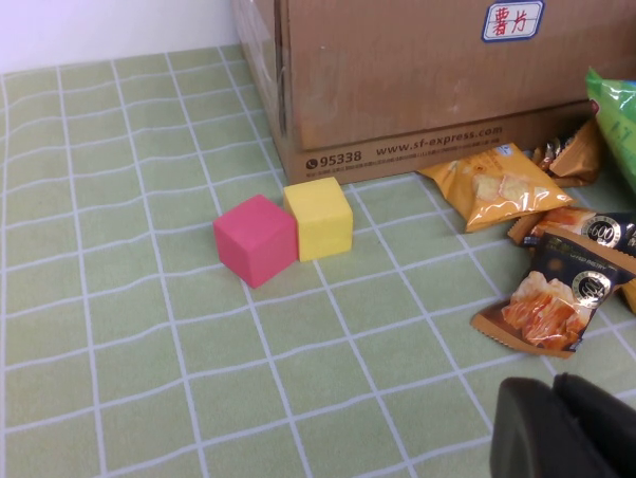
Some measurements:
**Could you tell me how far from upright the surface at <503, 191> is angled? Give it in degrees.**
76°.

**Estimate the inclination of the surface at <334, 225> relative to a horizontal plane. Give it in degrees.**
89°.

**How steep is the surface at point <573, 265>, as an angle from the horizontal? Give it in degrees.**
8°.

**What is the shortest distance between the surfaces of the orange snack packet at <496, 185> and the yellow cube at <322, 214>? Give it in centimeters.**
7.6cm.

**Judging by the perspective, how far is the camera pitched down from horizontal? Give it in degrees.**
44°.

